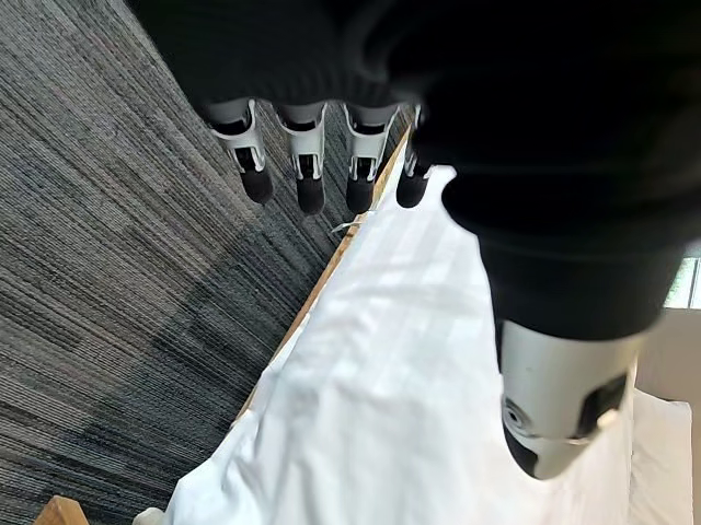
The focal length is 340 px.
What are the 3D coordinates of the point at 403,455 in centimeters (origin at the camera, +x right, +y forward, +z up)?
(3.6, 26.8, -13.6)

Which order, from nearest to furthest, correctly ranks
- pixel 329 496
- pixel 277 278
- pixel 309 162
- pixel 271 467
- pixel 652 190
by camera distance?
pixel 652 190 → pixel 309 162 → pixel 329 496 → pixel 271 467 → pixel 277 278

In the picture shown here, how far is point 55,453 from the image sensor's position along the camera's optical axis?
0.477 metres

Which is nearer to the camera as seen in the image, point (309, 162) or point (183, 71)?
point (183, 71)

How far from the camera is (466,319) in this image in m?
0.309

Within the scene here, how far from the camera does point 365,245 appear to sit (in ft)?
1.285

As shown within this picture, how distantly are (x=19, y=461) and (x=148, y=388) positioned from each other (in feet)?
0.558

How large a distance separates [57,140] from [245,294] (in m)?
0.369

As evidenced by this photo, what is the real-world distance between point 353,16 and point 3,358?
60.3cm

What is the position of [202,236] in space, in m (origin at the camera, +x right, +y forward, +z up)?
(-0.282, 0.624, 0.083)

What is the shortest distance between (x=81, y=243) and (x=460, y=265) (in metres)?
0.519

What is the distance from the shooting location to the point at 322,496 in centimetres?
27.8

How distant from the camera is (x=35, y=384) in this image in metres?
0.457

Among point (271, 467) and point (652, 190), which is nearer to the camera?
point (652, 190)

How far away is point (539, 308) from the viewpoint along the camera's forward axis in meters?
0.067

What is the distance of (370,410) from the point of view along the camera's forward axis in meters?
0.298

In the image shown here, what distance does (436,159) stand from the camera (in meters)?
0.065

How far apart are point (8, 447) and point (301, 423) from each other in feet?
1.393

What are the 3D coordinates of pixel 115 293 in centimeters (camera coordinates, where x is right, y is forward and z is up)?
(-36.9, 52.4, -1.8)

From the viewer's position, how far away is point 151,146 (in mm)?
550

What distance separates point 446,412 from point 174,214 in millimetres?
539

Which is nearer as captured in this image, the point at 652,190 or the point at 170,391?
the point at 652,190

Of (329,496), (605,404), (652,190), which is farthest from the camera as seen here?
(329,496)
